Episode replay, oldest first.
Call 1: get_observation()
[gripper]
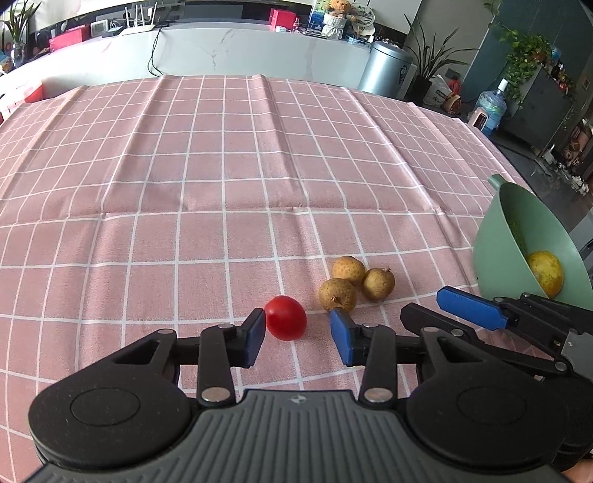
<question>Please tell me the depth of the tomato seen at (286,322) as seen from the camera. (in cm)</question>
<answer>16.8 cm.</answer>
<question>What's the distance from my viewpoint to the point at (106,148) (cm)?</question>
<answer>25.3 cm.</answer>
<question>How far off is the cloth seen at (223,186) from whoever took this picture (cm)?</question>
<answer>25.0 cm.</answer>
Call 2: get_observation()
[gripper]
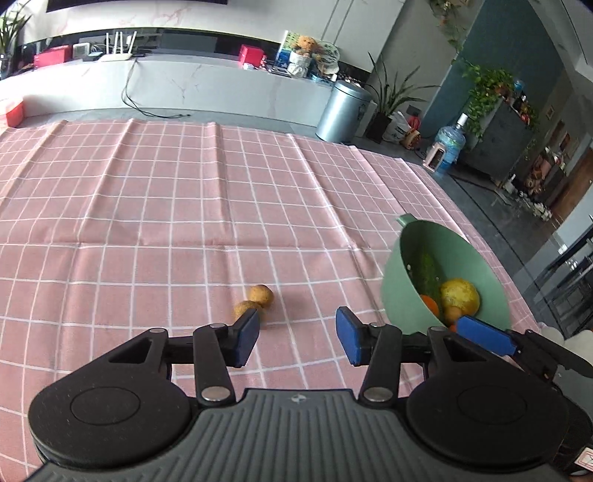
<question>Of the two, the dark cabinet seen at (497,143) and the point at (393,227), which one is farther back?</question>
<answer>The dark cabinet seen at (497,143).</answer>
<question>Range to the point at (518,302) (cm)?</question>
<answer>46.2 cm.</answer>
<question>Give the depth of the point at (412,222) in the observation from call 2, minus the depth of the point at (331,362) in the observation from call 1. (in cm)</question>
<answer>15.4 cm.</answer>
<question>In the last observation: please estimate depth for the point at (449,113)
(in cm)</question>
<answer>226.5 cm.</answer>
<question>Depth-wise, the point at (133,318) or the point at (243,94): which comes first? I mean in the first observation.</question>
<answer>The point at (133,318).</answer>
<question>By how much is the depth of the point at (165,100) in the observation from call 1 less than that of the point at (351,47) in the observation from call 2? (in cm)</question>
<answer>128.3 cm.</answer>
